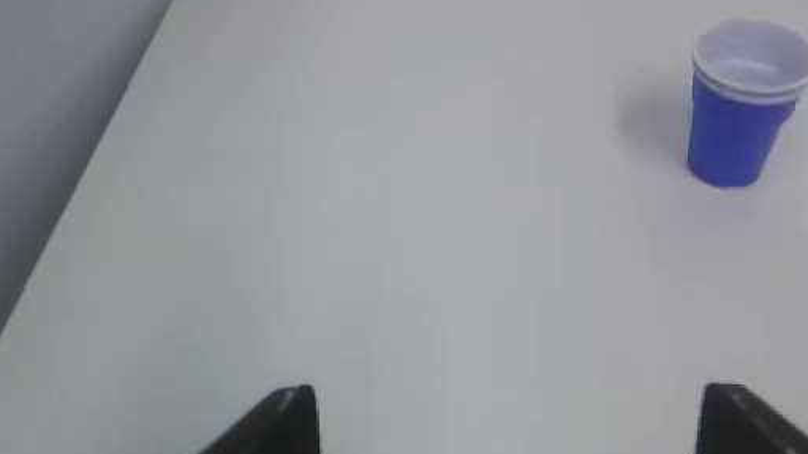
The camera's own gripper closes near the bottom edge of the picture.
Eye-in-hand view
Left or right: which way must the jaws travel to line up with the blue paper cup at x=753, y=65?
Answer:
Right.
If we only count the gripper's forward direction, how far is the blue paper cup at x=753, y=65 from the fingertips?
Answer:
Approx. 40.9 cm.
